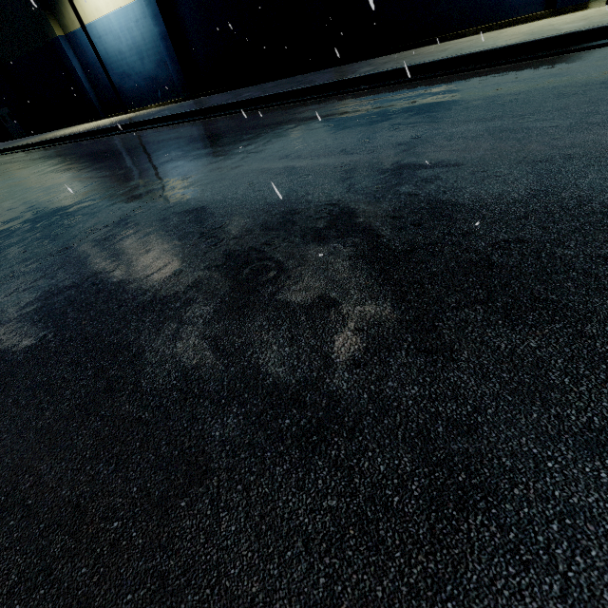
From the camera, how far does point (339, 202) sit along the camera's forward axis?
8.95 ft

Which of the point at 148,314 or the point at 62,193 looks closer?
the point at 148,314

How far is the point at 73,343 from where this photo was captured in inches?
75.7

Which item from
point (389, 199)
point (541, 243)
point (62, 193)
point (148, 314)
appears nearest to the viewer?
point (541, 243)

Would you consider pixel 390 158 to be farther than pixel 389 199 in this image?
Yes

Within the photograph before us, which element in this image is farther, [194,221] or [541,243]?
[194,221]

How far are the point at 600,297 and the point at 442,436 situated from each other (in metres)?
1.02

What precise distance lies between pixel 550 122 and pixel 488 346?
3348 millimetres

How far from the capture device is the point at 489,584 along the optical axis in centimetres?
76

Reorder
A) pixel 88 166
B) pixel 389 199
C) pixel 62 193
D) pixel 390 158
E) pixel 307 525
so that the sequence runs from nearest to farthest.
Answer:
pixel 307 525 → pixel 389 199 → pixel 390 158 → pixel 62 193 → pixel 88 166

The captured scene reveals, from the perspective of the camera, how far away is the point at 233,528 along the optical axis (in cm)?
97

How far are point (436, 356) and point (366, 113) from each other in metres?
5.58

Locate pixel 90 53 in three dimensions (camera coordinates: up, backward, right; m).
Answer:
(17.87, -21.70, -15.23)

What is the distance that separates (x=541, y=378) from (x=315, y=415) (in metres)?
0.86

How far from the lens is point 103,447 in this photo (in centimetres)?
130

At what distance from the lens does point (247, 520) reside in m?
0.98

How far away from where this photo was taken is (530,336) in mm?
1277

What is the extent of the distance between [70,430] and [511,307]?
2121 mm

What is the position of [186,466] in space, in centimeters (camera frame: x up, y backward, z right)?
(-62, -116, -45)

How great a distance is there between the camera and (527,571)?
77cm

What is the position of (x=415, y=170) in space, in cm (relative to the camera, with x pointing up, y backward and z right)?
(129, -294, 108)

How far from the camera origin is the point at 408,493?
0.94m

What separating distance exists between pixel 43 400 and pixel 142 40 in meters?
26.5
